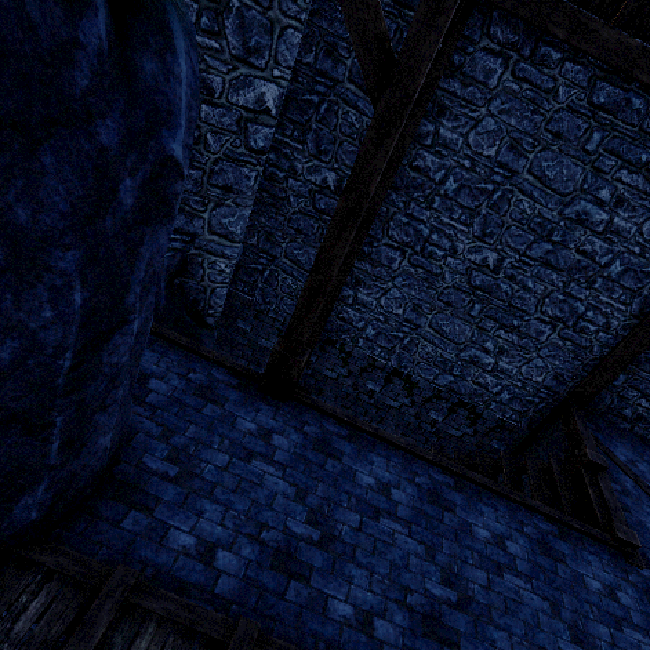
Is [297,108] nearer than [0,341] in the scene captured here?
No

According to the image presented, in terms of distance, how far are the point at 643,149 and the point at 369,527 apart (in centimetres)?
640

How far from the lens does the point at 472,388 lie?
8.75 metres

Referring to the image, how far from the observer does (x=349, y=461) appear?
506cm

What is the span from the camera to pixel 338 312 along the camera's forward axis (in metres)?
8.64

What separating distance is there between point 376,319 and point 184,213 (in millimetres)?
3901

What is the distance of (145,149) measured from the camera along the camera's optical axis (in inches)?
122

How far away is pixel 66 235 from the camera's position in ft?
9.22

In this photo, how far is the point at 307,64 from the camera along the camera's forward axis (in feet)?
22.6

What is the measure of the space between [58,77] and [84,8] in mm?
414

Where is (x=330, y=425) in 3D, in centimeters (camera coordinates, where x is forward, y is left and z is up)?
(542, -8, -128)

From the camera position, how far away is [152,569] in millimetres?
3374

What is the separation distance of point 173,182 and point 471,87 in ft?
16.6

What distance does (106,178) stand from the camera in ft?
9.66

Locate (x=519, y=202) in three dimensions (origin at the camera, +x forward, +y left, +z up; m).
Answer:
(7.03, -3.06, 1.89)

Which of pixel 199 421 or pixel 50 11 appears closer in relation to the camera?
pixel 50 11

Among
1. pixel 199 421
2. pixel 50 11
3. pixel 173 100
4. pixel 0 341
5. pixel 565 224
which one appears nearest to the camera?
pixel 50 11

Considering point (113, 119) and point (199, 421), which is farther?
point (199, 421)

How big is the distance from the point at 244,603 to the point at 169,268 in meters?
5.00

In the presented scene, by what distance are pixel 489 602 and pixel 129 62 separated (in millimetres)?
5448

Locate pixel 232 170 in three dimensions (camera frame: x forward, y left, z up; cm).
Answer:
(635, 126, 210)

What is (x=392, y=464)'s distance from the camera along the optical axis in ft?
17.3

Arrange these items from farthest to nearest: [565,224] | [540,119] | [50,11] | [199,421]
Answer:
[565,224] > [540,119] > [199,421] > [50,11]
